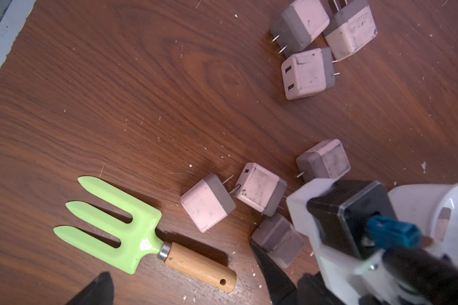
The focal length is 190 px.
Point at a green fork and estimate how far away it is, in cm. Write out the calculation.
Pixel: (136, 234)
Endpoints: (67, 202), (234, 287)
Apparent size = √((234 - 67)² + (287 - 202)²) = 187 px
True size ≈ 19.1 cm
Distance from the camera = focal length · true size / apparent size = 190 · 19.1 / 187 = 19.4 cm
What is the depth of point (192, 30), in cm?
20.6
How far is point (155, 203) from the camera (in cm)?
20.8
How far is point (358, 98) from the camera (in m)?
0.249
